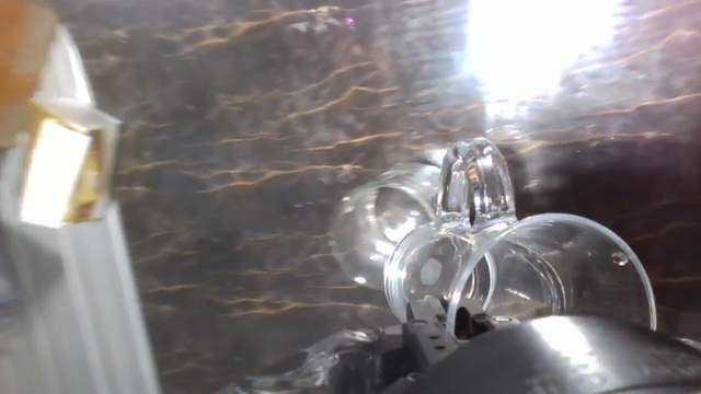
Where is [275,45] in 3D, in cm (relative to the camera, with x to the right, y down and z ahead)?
(-8.0, -15.0, 48.1)

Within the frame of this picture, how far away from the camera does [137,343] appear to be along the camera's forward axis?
0.635 meters

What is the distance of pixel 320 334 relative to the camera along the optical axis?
538mm

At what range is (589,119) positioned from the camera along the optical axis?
403 millimetres

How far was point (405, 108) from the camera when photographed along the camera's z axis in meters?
0.452

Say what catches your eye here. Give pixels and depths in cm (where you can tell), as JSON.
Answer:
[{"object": "worktop", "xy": [242, 164], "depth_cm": 52.3}, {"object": "short glass", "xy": [377, 229]}]

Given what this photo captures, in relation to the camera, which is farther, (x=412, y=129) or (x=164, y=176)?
(x=164, y=176)

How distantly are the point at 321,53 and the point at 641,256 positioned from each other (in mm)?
332

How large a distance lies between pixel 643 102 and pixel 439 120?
15.9 cm

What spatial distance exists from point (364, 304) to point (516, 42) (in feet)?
0.943

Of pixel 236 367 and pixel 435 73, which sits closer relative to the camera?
pixel 435 73

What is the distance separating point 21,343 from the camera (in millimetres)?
712

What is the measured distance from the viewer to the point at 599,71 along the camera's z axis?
15.47 inches

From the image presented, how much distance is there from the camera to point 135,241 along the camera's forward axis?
1.952 feet

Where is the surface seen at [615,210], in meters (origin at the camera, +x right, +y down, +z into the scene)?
(0.213, 0.009, 0.413)

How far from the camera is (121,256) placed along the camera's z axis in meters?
0.610

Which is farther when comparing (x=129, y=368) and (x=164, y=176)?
(x=129, y=368)

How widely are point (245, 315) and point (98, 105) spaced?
0.964ft
